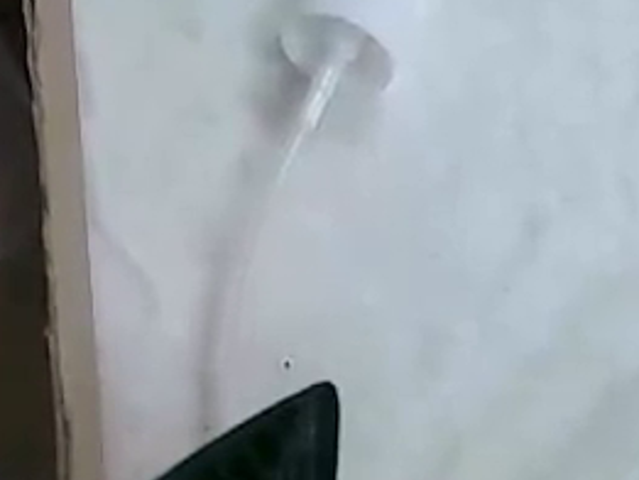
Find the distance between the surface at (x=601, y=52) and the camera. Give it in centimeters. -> 25.0 centimeters.
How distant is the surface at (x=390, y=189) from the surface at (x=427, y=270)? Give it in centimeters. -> 2.0 centimeters.
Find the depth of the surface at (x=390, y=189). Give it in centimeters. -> 23.5 centimeters.
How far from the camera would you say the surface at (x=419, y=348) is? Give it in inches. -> 8.6 inches.
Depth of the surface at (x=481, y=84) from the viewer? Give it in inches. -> 9.7 inches.
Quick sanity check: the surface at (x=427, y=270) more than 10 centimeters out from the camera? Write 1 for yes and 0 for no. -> 1
